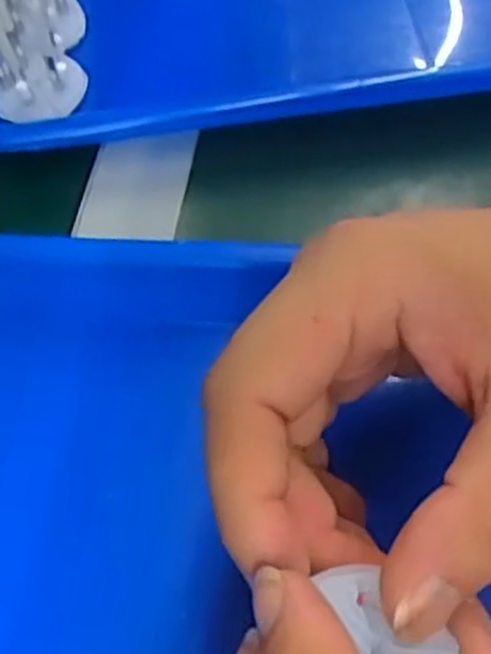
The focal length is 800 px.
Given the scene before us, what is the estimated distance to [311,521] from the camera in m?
0.186

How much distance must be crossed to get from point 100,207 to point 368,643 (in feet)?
0.718

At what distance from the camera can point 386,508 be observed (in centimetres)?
22.4

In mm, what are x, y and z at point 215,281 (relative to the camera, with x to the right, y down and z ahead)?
(-10, -16, 276)

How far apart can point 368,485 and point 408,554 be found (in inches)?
2.72

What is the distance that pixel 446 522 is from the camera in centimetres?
15.9

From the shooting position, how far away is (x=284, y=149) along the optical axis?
13.34 inches

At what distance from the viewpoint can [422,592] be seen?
156 millimetres

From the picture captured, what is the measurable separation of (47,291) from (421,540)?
0.566 feet

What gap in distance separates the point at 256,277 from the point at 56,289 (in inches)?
2.77

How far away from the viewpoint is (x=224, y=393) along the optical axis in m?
0.173

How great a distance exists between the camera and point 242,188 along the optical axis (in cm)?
34.1

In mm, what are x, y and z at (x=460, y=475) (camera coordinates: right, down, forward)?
(45, 31, 165)

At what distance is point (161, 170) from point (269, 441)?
0.623 feet

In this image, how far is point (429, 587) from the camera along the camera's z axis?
15.6cm

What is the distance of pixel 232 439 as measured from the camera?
17.0cm

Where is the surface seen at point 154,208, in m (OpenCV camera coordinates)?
(-0.037, -0.049, 0.335)
